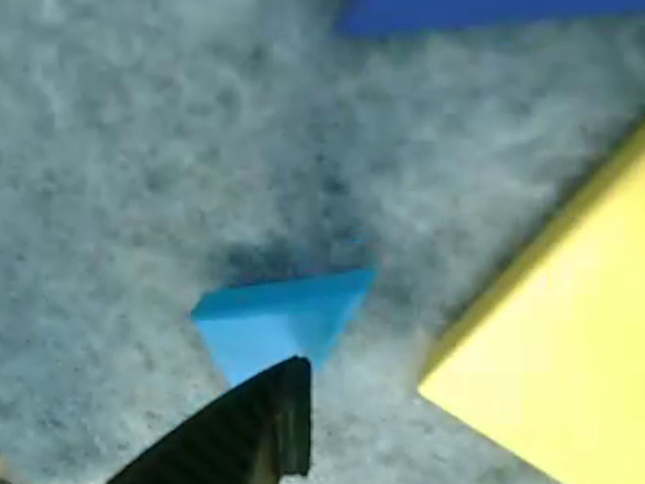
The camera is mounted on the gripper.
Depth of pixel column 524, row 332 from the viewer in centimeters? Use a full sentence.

By my estimate, pixel column 524, row 332 is 11.1 centimeters from the camera.

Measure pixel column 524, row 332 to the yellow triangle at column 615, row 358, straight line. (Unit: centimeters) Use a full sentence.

The real-world distance between pixel column 524, row 332 and the yellow triangle at column 615, row 358 is approximately 1.4 centimeters.

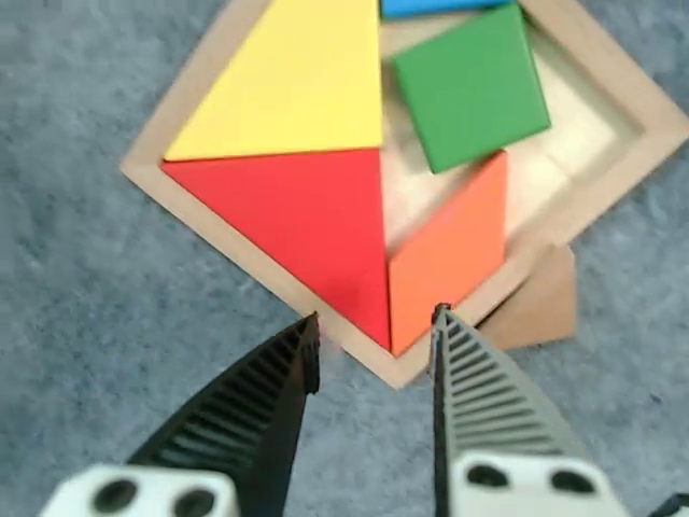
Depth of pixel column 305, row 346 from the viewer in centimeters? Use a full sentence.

By my estimate, pixel column 305, row 346 is 11.8 centimeters from the camera.

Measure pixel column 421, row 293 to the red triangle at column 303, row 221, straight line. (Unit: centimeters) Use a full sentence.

The real-world distance between pixel column 421, row 293 and the red triangle at column 303, row 221 is approximately 4.5 centimeters.

